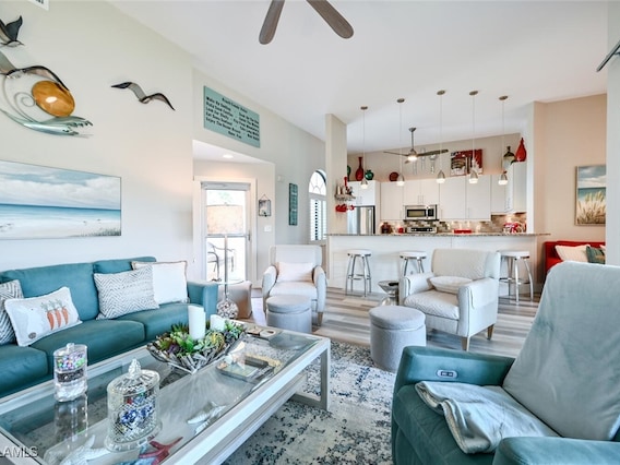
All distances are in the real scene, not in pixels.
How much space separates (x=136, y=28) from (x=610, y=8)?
4.49m

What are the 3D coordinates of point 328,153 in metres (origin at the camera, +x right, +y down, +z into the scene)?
(0.34, -1.47, 5.46)

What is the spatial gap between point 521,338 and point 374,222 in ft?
16.1

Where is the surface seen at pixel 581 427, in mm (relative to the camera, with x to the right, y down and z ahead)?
(894, 642, 959)

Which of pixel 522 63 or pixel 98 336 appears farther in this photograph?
pixel 522 63

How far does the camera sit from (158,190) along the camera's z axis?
3.35m

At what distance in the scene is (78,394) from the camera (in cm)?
135

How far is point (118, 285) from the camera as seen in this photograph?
2477 millimetres

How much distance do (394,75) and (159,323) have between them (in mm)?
4138

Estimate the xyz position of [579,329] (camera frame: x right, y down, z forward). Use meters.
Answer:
(1.03, 0.37, 1.12)

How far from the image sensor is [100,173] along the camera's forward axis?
279cm

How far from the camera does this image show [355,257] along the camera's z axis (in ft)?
17.2

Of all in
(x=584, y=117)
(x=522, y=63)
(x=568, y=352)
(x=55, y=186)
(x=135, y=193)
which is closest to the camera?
(x=568, y=352)

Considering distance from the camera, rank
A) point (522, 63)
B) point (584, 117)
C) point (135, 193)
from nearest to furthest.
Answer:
1. point (135, 193)
2. point (522, 63)
3. point (584, 117)

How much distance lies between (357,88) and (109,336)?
4.35 metres

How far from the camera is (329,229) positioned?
559 cm

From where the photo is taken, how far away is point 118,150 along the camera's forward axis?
9.67 ft

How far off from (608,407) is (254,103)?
522cm

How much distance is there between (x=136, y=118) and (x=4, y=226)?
60.7 inches

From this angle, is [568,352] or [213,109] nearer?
[568,352]

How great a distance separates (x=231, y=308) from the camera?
2649 mm

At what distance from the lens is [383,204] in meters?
7.66

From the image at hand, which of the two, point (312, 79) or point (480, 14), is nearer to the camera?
point (480, 14)
